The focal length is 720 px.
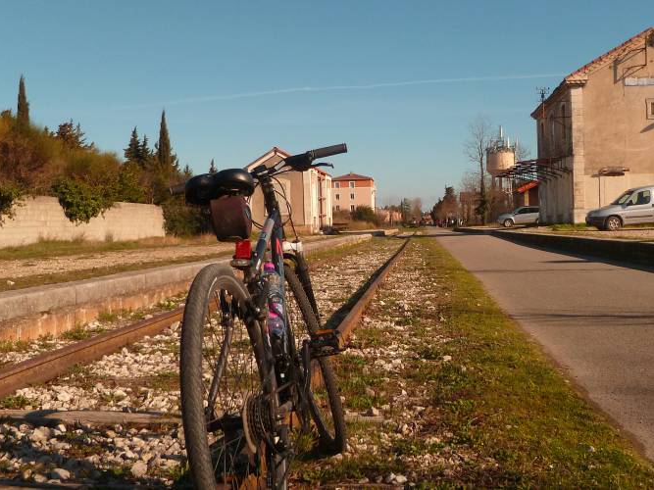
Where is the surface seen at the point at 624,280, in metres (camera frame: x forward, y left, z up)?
(11.86, -4.99, -0.60)

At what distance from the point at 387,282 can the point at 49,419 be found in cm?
916

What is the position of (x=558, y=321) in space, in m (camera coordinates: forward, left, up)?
(7.76, -2.53, -0.84)

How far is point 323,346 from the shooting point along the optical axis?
3104 millimetres

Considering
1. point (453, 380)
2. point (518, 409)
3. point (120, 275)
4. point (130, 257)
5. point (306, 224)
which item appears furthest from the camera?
point (306, 224)

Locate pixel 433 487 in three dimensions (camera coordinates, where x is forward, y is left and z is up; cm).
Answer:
(291, -43, -99)

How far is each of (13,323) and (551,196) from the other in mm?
41548

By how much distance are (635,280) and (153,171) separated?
39.0 meters

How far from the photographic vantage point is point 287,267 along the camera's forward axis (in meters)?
3.24

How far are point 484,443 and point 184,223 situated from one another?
3805 centimetres

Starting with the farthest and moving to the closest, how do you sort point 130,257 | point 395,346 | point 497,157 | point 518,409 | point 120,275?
point 497,157 > point 130,257 > point 120,275 > point 395,346 > point 518,409

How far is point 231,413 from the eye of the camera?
2.34m

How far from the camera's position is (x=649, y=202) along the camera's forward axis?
29424 millimetres

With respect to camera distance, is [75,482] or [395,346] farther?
[395,346]

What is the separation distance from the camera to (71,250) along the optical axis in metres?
24.5

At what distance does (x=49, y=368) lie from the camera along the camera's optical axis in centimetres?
532

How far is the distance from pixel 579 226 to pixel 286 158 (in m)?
34.2

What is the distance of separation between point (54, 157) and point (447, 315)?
25.3 metres

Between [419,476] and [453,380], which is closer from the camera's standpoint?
[419,476]

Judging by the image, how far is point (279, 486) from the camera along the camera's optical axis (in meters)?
2.64

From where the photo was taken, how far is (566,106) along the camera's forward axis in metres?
39.1

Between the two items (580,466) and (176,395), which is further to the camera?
(176,395)

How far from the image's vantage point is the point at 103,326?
8.11 meters
